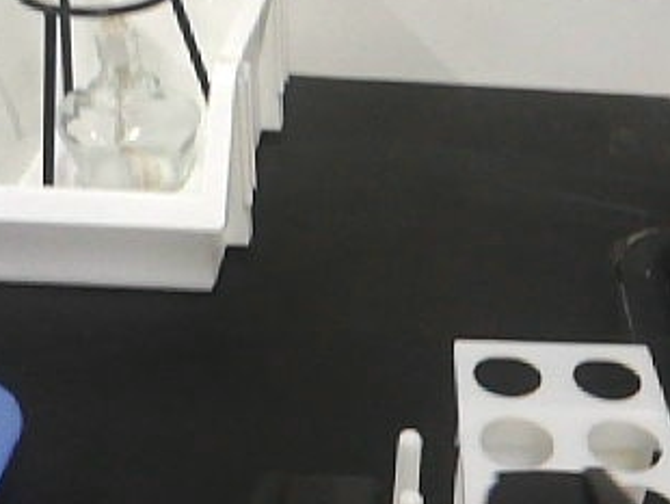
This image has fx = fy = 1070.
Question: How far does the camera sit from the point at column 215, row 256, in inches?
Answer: Looking through the camera, the point at column 215, row 256 is about 21.5 inches away.

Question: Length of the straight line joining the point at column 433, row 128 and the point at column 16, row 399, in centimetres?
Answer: The actual distance between the point at column 433, row 128 and the point at column 16, row 399 is close to 33.3 centimetres.

